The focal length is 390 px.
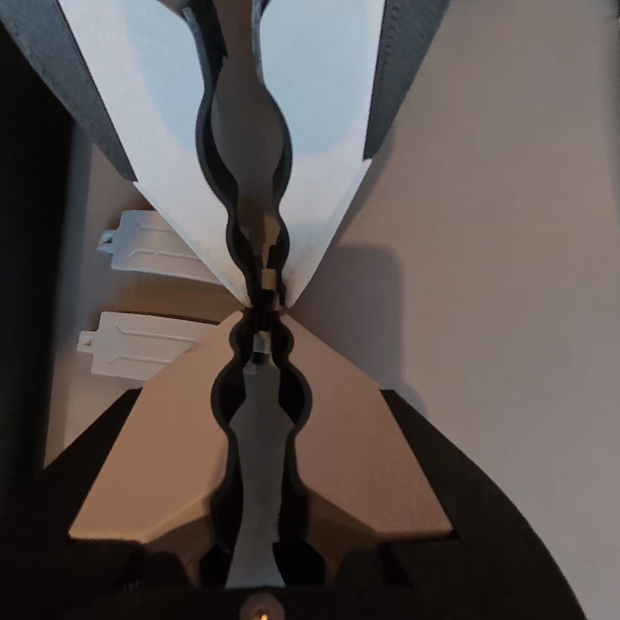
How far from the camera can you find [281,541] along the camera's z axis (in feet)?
0.456

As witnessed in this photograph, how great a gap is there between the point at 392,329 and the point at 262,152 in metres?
0.094

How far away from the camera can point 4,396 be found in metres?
0.129

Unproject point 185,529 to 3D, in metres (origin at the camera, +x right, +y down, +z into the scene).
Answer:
(-0.022, 0.038, 0.060)

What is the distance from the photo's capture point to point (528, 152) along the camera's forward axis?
18.1cm

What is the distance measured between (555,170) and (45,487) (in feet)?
0.683

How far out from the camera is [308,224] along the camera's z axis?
0.116 metres

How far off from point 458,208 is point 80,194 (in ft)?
0.529

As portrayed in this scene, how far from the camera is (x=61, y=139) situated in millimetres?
162

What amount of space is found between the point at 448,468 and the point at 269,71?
0.090 metres

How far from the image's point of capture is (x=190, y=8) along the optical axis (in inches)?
3.21

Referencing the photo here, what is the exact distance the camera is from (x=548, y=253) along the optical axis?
0.172 metres

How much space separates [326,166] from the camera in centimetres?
10.5

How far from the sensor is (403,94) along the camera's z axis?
3.76 inches

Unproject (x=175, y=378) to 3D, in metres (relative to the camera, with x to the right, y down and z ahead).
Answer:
(-0.035, 0.018, 0.095)

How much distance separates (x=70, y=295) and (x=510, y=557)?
0.169m

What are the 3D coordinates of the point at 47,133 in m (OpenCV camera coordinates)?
(-0.109, -0.072, 0.157)
